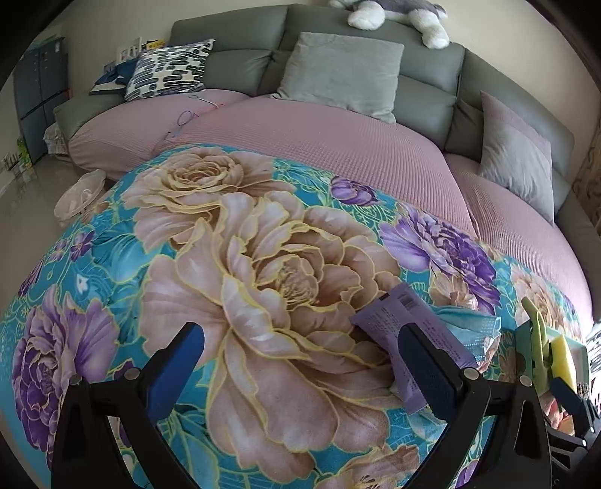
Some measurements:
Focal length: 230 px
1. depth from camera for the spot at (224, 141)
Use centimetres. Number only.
38.4
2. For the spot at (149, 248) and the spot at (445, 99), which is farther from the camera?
spot at (445, 99)
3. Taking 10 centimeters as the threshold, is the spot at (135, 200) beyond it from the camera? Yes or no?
yes
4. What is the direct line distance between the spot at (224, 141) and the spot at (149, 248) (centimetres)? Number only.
28.2
